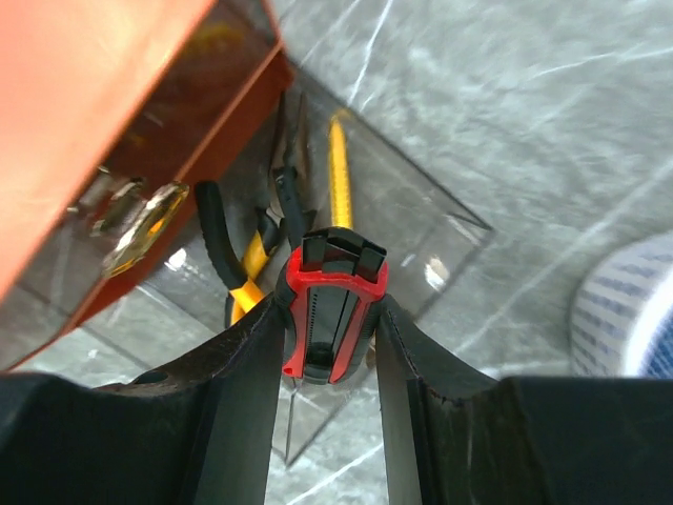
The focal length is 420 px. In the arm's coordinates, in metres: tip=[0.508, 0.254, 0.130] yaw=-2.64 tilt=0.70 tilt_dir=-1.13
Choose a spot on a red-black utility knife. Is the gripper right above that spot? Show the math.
Red-black utility knife: pixel (328, 326)
Spot straight below the gripper: (329, 301)
Gap right in the image ≈ -0.001 m
Gap up in the image ≈ -0.005 m
Image right, in the arm's axes = (cos(yaw), sin(yaw)) = (cos(-2.64), sin(-2.64)) = (-0.877, -0.481)
Image up, in the arm's axes = (-sin(yaw), cos(yaw)) = (0.481, -0.877)
Move = gap right × image right + gap up × image up = -0.001 × (-0.877, -0.481) + (-0.005) × (0.481, -0.877) = (-0.002, 0.005) m
New position = tip + move = (0.508, 0.254) + (-0.002, 0.005) = (0.506, 0.259) m
Length of the move = √((-0.002)² + 0.005²) = 0.005 m
Lined up (within 0.02 m)? 0.005 < 0.02, so yes
